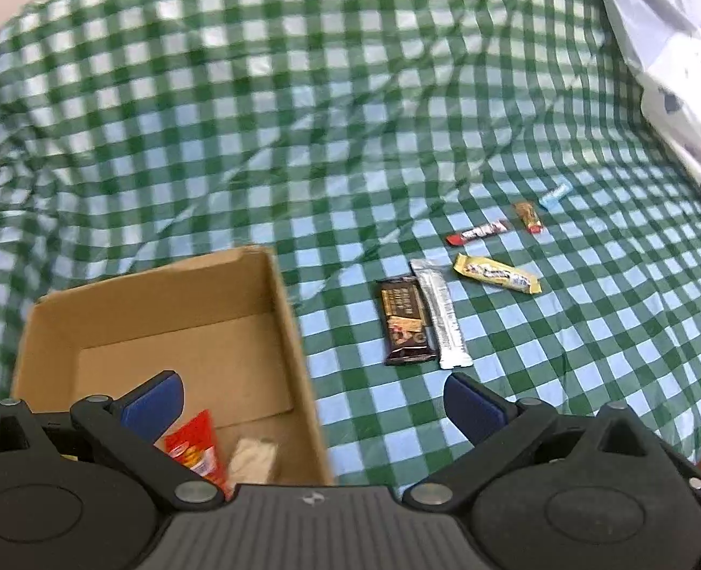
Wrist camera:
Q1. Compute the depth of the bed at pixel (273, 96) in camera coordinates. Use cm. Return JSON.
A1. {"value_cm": 54.5}

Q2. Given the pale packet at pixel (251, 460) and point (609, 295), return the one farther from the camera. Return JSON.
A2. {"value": "point (609, 295)"}

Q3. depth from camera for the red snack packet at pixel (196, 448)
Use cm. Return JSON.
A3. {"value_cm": 33.1}

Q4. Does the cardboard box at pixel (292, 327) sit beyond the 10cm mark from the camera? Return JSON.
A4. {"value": true}

